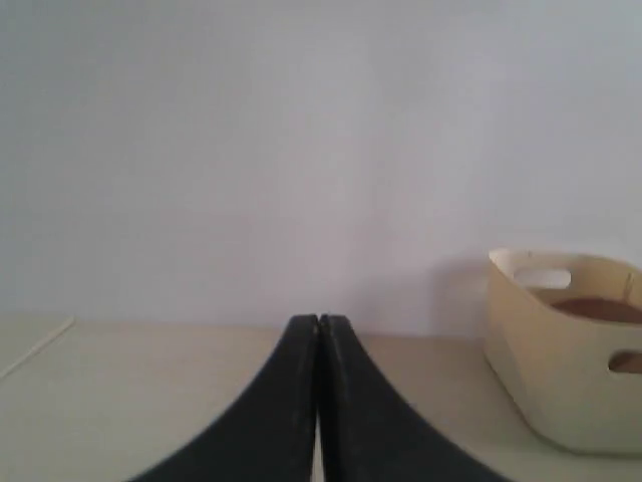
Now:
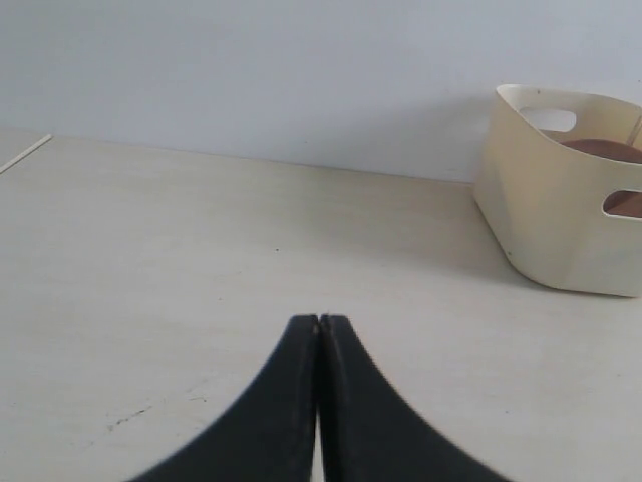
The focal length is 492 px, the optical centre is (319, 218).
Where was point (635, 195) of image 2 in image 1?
[636, 355]
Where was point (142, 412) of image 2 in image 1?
out of view
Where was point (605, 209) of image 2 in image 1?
[611, 368]
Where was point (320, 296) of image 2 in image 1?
hidden
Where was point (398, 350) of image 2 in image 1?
out of view
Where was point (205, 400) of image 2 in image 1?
out of view
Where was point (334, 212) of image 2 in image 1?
hidden
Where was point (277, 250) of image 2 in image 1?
hidden
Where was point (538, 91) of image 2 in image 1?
[529, 253]
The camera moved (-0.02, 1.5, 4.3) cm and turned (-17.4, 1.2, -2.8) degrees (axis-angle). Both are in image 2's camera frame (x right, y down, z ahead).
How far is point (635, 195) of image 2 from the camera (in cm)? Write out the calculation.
Same point in image 1: (636, 355)
Lens distortion: small
Corrected for the turn = (636, 355) rotated by (17.4, -1.2, 2.8) degrees = (606, 216)
Shift in x = 606 − 635 = -29 px
Pixels from centre = 606 − 319 = 287 px
Depth = (focal length × move right − pixels from centre × move ahead) ÷ shift = (492 × (-0.02) − 287 × 4.3) ÷ (-29) = (-9.84 − 1234.1) ÷ (-29) = -1243.94 ÷ (-29) = 42.9 cm
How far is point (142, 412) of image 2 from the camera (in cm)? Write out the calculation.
Same point in image 1: out of view, so can't triangulate
Estimated depth ≈ 32.2 cm
